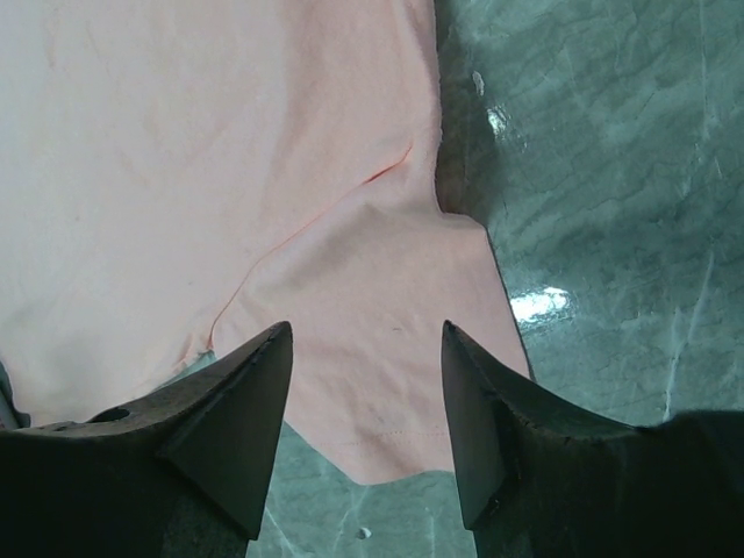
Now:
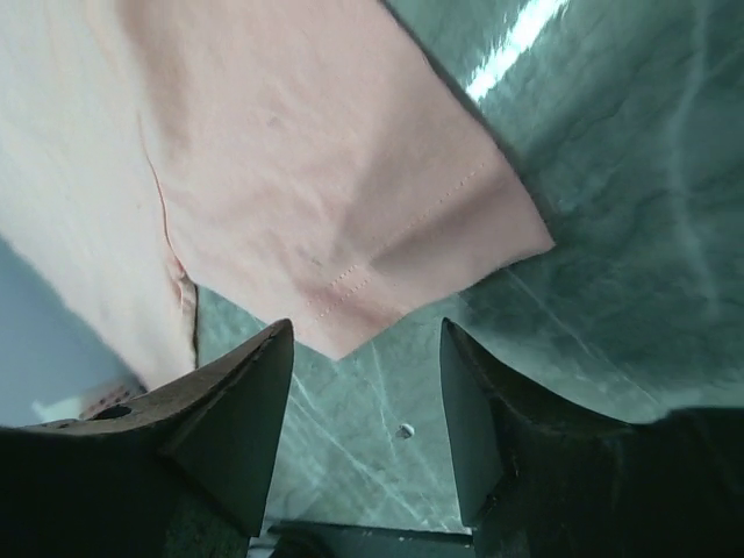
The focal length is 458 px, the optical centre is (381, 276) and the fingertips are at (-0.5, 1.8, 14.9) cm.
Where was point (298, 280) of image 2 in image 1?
[358, 425]
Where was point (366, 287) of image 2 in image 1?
[407, 446]
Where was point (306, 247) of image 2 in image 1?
[378, 407]
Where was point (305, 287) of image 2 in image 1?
[361, 431]
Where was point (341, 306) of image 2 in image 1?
[383, 452]
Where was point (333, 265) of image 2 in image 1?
[391, 425]
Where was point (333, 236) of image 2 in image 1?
[404, 411]
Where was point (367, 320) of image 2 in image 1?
[399, 467]
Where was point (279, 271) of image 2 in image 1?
[344, 411]
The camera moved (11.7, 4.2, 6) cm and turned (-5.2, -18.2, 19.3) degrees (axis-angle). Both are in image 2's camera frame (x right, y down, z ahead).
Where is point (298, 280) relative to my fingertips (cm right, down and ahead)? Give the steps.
In image 1: (358, 425)
Lens distortion: small
Without the rotation = (358, 425) rotated by (5.2, 18.2, -19.3) degrees = (549, 361)
Parallax in x = 549 - 298 = 251 px
Pixels from centre = 549 - 381 = 168 px
Depth = (focal length × move right - pixels from centre × move ahead) / parallax = (458 × 11.7 - 168 × 6) / 251 = (5358.6 - 1008) / 251 = 4350.6 / 251 = 17.3 cm
Right of the camera = (x - centre x) × depth / focal length = (298 - 381) × 17.3 / 458 = -3.1 cm
Down from the camera = (y - centre y) × depth / focal length = (280 - 276) × 17.3 / 458 = 0.2 cm
Offset = (right, down, depth) - fingertips = (-3.1, 0.2, 17.3) - (-0.5, 1.8, 14.9) = (-2.6, -1.6, 2.4) cm
Is that point where the fingertips would close? no
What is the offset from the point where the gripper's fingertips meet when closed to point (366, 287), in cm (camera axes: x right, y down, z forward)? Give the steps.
In image 1: (407, 446)
Lens distortion: small
Without the rotation = (407, 446) rotated by (5.2, 18.2, -19.3) degrees = (608, 369)
Parallax in x = 608 - 366 = 242 px
Pixels from centre = 608 - 381 = 227 px
Depth = (focal length × move right - pixels from centre × move ahead) / parallax = (458 × 11.7 - 227 × 6) / 242 = (5358.6 - 1362) / 242 = 3996.6 / 242 = 16.5 cm
Right of the camera = (x - centre x) × depth / focal length = (366 - 381) × 16.5 / 458 = -0.5 cm
Down from the camera = (y - centre y) × depth / focal length = (287 - 276) × 16.5 / 458 = 0.4 cm
Offset = (right, down, depth) - fingertips = (-0.5, 0.4, 16.5) - (-0.5, 1.8, 14.9) = (0.0, -1.4, 1.6) cm
Is that point where the fingertips would close? no
